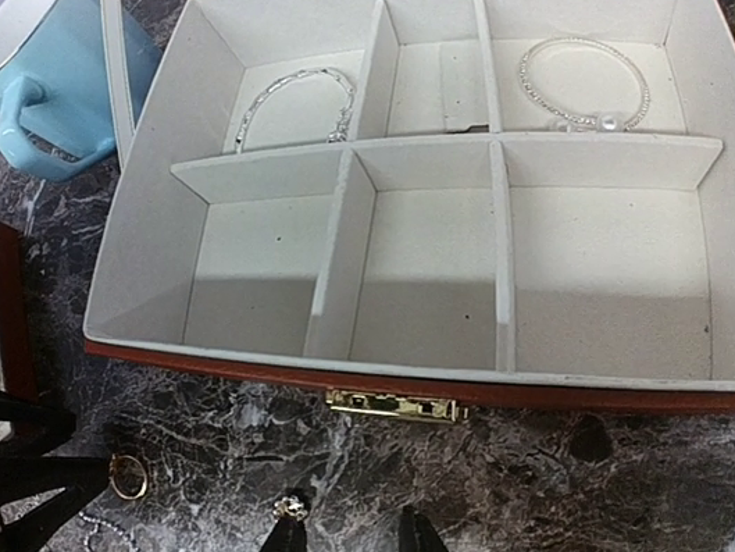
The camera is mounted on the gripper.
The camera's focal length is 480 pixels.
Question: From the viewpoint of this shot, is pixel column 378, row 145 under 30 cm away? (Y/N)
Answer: Y

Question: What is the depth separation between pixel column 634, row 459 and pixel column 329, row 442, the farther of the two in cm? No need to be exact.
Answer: 3 cm

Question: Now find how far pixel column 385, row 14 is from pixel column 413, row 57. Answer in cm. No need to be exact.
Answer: 3 cm

